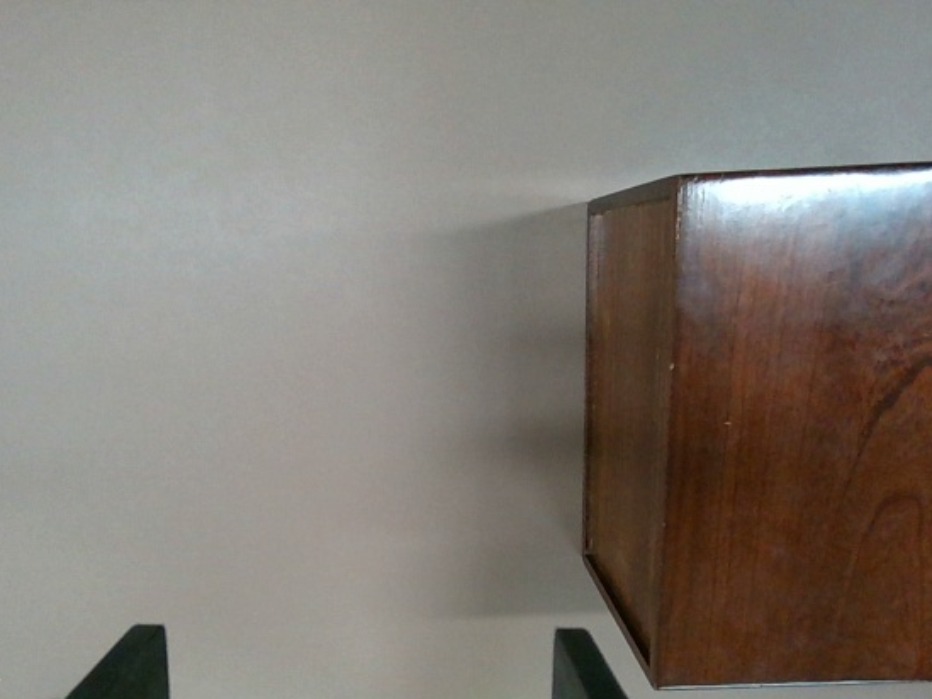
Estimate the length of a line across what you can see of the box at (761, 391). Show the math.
Physical span ~ 34.4 cm
Endpoints: (761, 172), (761, 682)
Span in pixels = 682 - 172 = 510 px
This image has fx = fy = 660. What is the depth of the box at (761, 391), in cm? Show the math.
Depth = focal length * physical span / span in pixels = 660 * 34.4 / 510 = 44.5 cm
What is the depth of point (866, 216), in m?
0.388
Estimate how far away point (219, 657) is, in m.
0.709
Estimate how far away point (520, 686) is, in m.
0.708
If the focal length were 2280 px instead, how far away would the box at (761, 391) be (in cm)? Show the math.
Depth = focal length * physical span / span in pixels = 2280 * 34.4 / 510 = 153.8 cm
